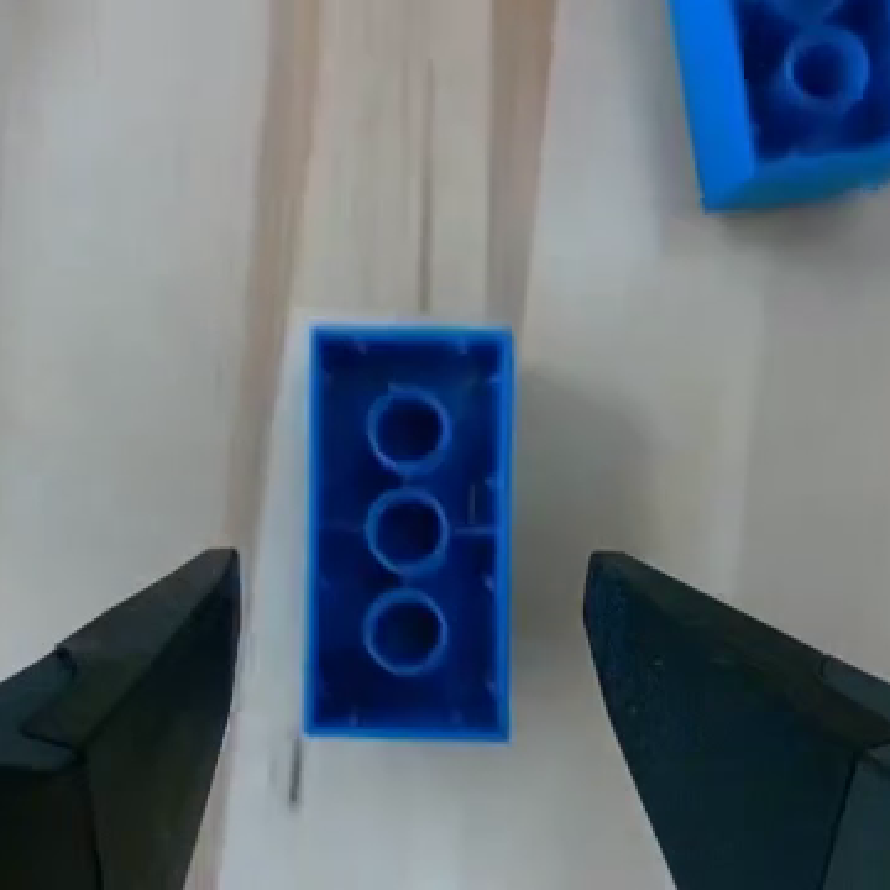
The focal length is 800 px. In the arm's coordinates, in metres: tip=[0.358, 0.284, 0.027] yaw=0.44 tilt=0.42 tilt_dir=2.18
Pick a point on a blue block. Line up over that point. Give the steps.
Blue block: at (409, 535)
Where the gripper would land: (427, 580)
Gap right in the image ≈ -0.002 m
Gap up in the image ≈ 0.007 m
Image right, in the arm's axes = (cos(yaw), sin(yaw)) = (cos(0.44), sin(0.44)) = (0.905, 0.426)
Image up, in the arm's axes = (-sin(yaw), cos(yaw)) = (-0.426, 0.905)
Move = gap right × image right + gap up × image up = -0.002 × (0.905, 0.426) + 0.007 × (-0.426, 0.905) = (-0.005, 0.005) m
Target = tip + move = (0.358, 0.284) + (-0.005, 0.005) = (0.353, 0.289) m
Length of the move = √((-0.005)² + 0.005²) = 0.007 m
Already lined up (within 0.02 m)? 0.007 < 0.02, so yes
